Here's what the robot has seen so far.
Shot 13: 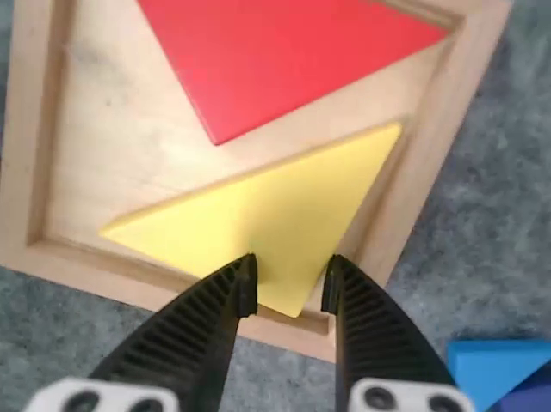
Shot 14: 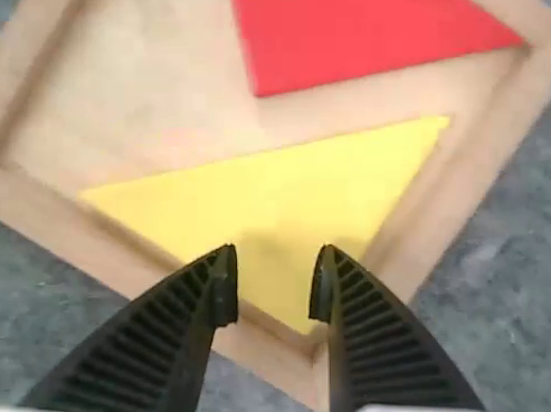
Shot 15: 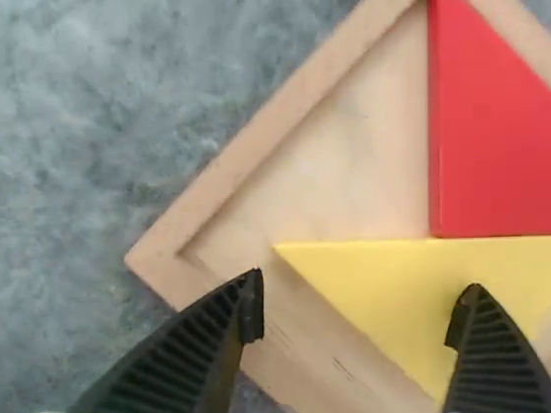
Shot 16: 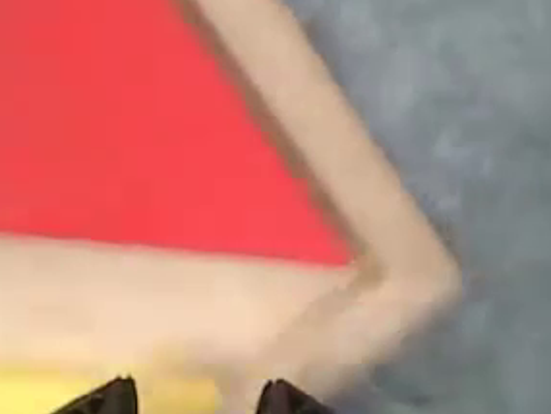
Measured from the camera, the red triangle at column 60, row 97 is thirteen centimetres away.
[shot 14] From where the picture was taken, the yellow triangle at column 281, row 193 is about fourteen centimetres away.
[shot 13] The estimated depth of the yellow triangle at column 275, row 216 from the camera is twelve centimetres.
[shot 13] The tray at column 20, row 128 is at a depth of twelve centimetres.
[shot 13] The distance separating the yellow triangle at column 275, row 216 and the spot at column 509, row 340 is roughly nine centimetres.
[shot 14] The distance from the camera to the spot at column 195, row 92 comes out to thirteen centimetres.
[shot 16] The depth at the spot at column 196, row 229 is fourteen centimetres.
